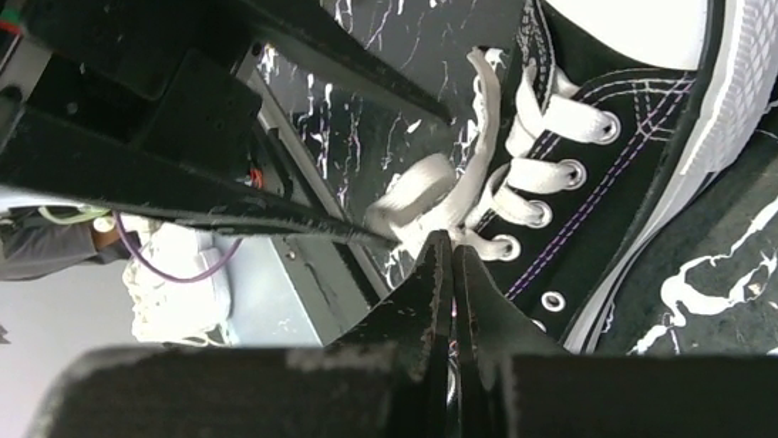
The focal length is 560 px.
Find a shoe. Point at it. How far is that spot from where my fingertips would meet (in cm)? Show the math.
Where the fingertips would meet: pixel (454, 255), depth: about 14.9 cm
Shoe: pixel (656, 27), depth: about 14.1 cm
Ahead = object depth - fingertip depth = 14.1 - 14.9 = -0.8 cm
Right of the fingertips: about 5.2 cm
Down from the fingertips: about -5.9 cm
Straight-line distance = sqrt(ahead^2 + right^2 + down^2) = sqrt((-0.8)^2 + 5.2^2 + (-5.9)^2) = 7.9 cm
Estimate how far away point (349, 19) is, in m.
0.37
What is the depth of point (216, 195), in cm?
17.2
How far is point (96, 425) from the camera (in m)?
0.03
